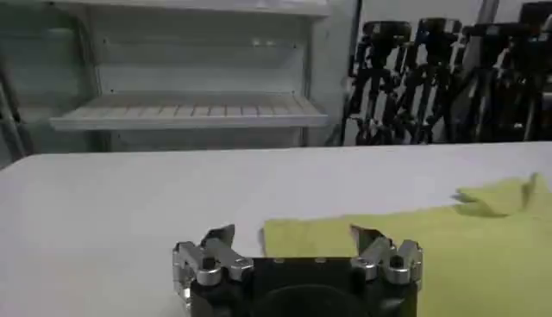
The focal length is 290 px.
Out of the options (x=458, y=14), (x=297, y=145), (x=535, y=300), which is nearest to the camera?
(x=535, y=300)

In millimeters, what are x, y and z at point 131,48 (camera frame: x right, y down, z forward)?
(-595, -464, 1156)

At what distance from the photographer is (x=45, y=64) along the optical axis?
896 mm

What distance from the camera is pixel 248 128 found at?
131.9 centimetres

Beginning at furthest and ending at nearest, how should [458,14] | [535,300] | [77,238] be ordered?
[458,14] > [77,238] > [535,300]

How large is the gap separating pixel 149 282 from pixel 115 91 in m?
1.176

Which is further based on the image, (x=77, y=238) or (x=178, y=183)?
(x=178, y=183)

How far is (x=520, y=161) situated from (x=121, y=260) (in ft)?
2.263

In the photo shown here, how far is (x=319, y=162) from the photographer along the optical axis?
20.01 inches

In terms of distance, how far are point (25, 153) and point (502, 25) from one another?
1.759 metres

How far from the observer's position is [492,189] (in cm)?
42.6

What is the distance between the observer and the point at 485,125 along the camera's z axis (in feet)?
4.197

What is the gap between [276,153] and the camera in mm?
538

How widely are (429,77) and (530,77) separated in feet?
1.634

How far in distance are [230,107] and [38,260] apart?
33.88 inches

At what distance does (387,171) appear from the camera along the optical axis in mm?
486

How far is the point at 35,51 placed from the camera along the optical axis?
0.855m

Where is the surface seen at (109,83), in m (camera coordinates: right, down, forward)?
(-0.703, -0.329, 1.189)

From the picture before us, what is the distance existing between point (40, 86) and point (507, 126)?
68.24 inches

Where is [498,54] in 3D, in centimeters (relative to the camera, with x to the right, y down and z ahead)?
(95.6, -46.4, 122.0)

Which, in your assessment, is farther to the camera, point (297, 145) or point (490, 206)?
point (297, 145)

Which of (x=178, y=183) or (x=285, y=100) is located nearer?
(x=178, y=183)

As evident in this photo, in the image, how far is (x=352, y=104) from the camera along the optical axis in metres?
1.313
